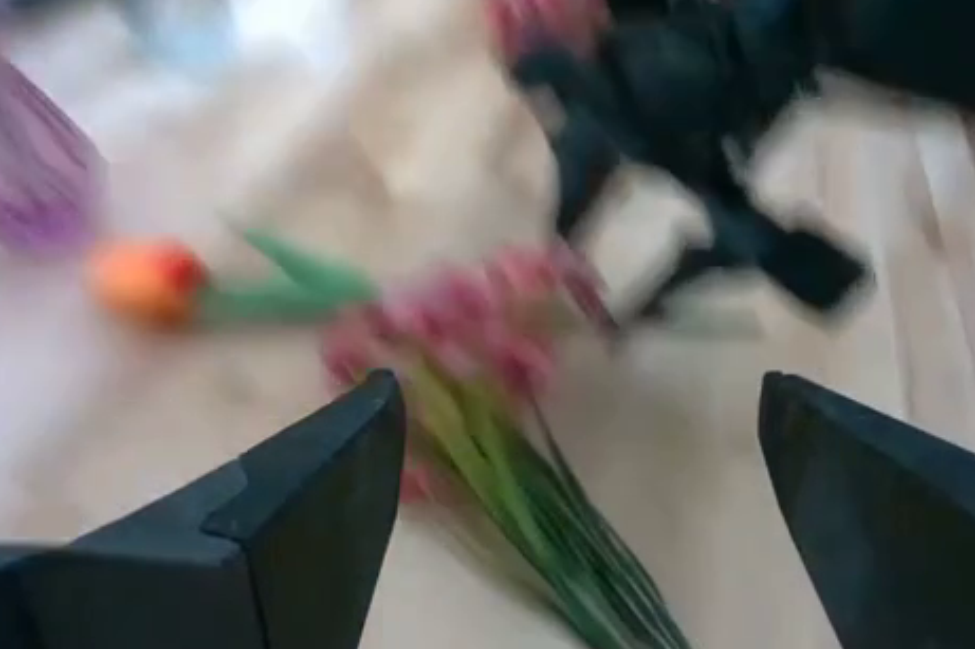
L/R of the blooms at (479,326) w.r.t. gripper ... Left
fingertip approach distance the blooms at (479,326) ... 5.6 inches
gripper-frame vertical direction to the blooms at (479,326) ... Down
